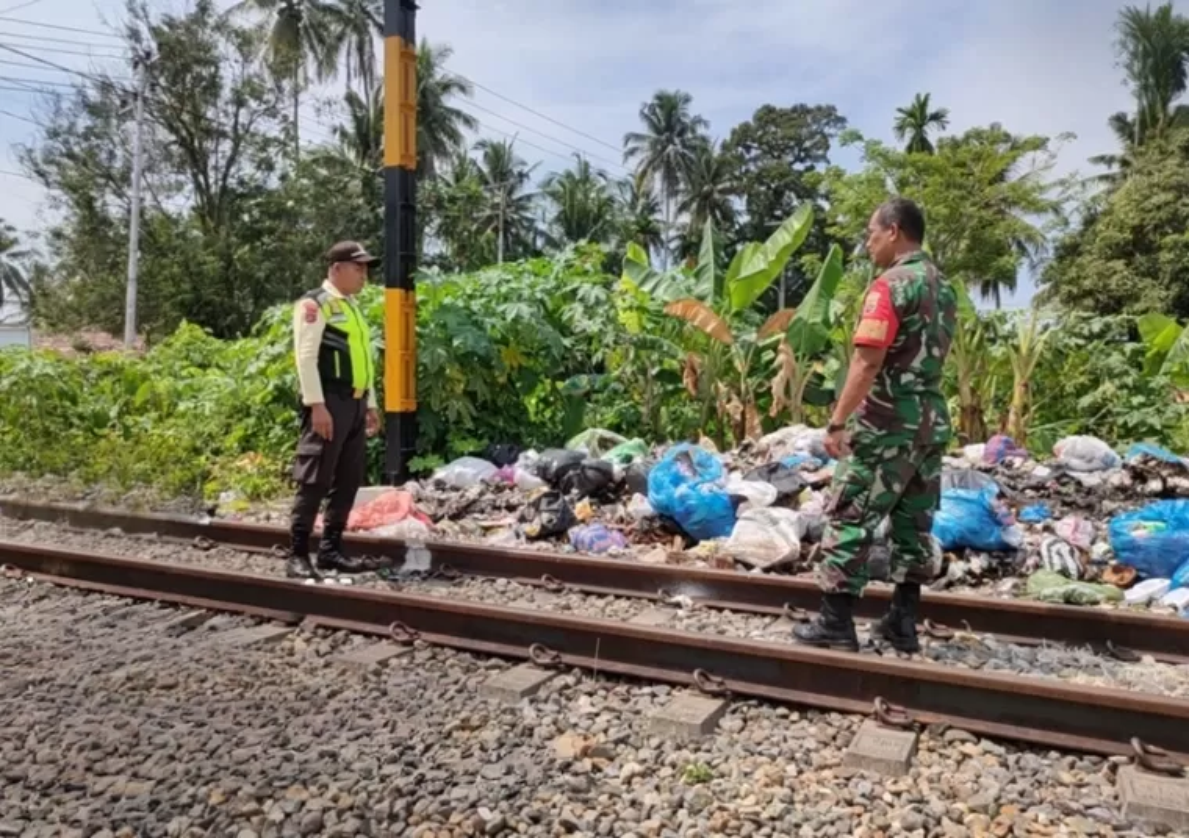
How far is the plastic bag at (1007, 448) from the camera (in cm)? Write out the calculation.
Edge pixels: (982, 453), (1026, 453)
Real size ~ 38.8 cm
Size in pixels = 1026 - 982 = 44 px
Focal length ~ 950 px
Depth = focal length * real size / size in pixels = 950 * 38.8 / 44 = 837.7 cm
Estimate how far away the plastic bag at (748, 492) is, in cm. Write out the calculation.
Edge pixels: (726, 490), (777, 490)
Real size ~ 36.0 cm
Size in pixels = 777 - 726 = 51 px
Depth = focal length * real size / size in pixels = 950 * 36.0 / 51 = 670.6 cm
